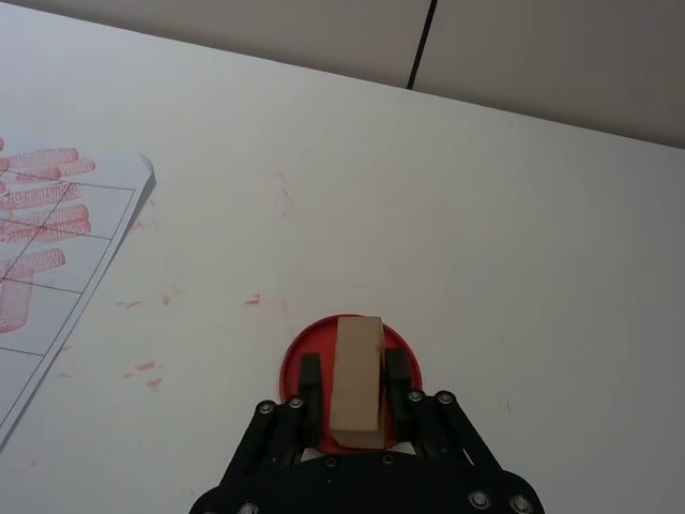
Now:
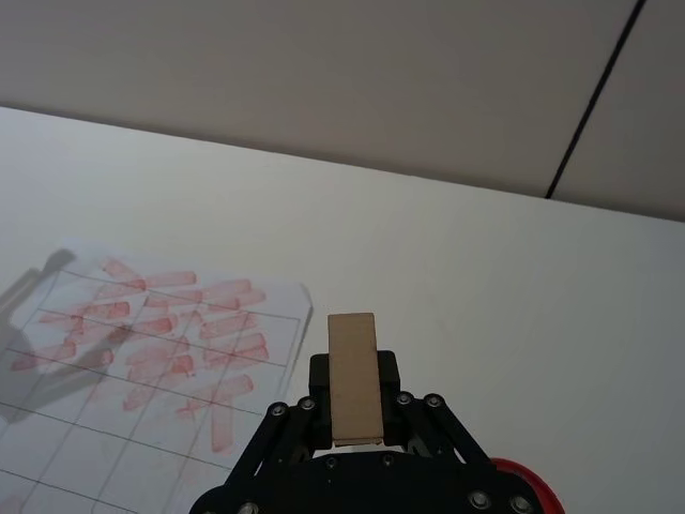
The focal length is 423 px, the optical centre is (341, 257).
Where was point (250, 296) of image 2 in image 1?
[76, 165]
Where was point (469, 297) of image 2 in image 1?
[329, 174]
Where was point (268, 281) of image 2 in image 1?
[98, 151]
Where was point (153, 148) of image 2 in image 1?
out of view
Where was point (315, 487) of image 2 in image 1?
on the gripper
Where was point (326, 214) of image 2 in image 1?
[178, 90]
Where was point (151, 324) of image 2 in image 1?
out of view
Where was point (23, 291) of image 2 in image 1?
out of view
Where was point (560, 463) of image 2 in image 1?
[410, 327]
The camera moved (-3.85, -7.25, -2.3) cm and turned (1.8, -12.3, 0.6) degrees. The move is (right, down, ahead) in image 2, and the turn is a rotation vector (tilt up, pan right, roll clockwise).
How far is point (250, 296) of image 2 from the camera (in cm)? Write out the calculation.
In image 1: (76, 165)
Lens distortion: small
With the camera's turn undone = (76, 165) rotated by (-1.8, 12.3, -0.6) degrees = (189, 189)
Parallax in y = 189 − 296 = -107 px
Pixels from centre = 189 − 257 = -68 px
Depth = (focal length × move down − pixels from centre × move ahead) / parallax = (423 × (-7.25) − (-68) × (-2.3)) / (-107) = (-3066.75 − 156.4) / (-107) = -3223.15 / (-107) = 30.1 cm
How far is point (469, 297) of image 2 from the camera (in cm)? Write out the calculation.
In image 1: (329, 174)
Lens distortion: small
With the camera's turn undone = (329, 174) rotated by (-1.8, 12.3, -0.6) degrees = (420, 186)
Parallax in y = 186 − 297 = -111 px
Pixels from centre = 186 − 257 = -71 px
Depth = (focal length × move down − pixels from centre × move ahead) / parallax = (423 × (-7.25) − (-71) × (-2.3)) / (-111) = (-3066.75 − 163.3) / (-111) = -3230.05 / (-111) = 29.1 cm
